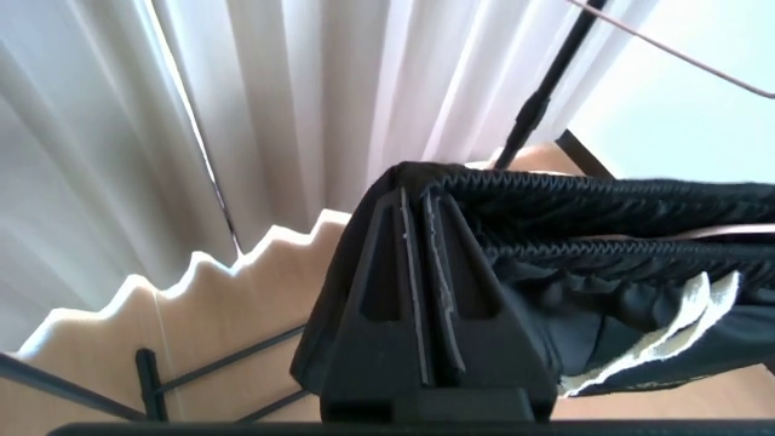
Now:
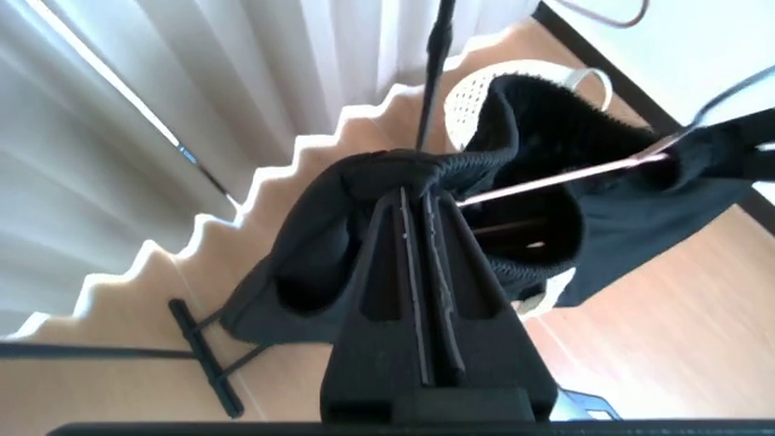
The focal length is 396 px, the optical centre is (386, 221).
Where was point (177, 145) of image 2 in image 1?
[213, 182]
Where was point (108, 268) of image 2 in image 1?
[87, 300]
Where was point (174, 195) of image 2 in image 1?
[186, 233]
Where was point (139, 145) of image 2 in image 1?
[175, 170]
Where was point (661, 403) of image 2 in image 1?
out of view
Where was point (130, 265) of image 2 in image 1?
[109, 301]
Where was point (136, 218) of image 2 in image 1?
[138, 247]
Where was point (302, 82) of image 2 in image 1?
[346, 152]
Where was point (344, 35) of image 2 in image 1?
[398, 118]
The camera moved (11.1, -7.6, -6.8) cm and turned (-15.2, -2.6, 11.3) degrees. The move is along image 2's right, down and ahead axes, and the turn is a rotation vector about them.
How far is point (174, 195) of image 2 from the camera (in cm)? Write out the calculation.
In image 1: (186, 233)
Lens distortion: small
Without the rotation = (186, 233) rotated by (15.2, 2.6, -11.3) degrees = (201, 165)
Shift in y = 165 − 195 = -30 px
Pixels from centre = 165 − 221 = -56 px
Depth = (focal length × move down − pixels from centre × move ahead) ÷ shift = (396 × (-7.6) − (-56) × (-6.8)) ÷ (-30) = (-3009.6 − 380.8) ÷ (-30) = -3390.4 ÷ (-30) = 113.0 cm
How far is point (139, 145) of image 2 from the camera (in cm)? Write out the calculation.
In image 1: (175, 170)
Lens distortion: small
Without the rotation = (175, 170) rotated by (15.2, 2.6, -11.3) degrees = (170, 104)
Shift in y = 104 − 145 = -41 px
Pixels from centre = 104 − 221 = -117 px
Depth = (focal length × move down − pixels from centre × move ahead) ÷ shift = (396 × (-7.6) − (-117) × (-6.8)) ÷ (-41) = (-3009.6 − 795.6) ÷ (-41) = -3805.2 ÷ (-41) = 92.8 cm
